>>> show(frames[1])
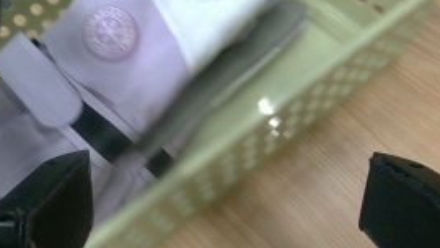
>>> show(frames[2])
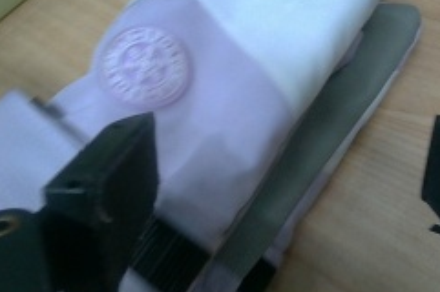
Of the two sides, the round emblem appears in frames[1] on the left.
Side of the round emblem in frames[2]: left.
